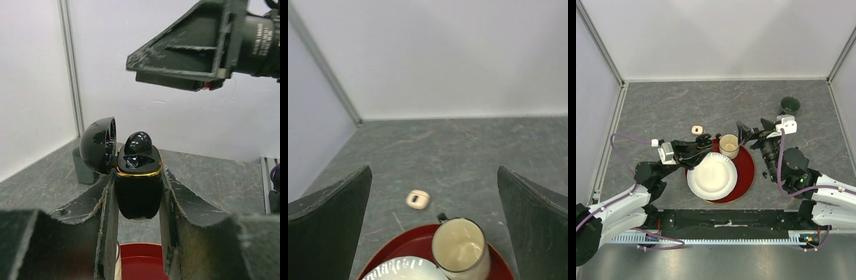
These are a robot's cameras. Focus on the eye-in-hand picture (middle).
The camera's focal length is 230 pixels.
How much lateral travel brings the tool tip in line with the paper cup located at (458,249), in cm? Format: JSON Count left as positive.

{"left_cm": -4.3}

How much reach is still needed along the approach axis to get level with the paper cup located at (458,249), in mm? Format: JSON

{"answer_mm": 39}

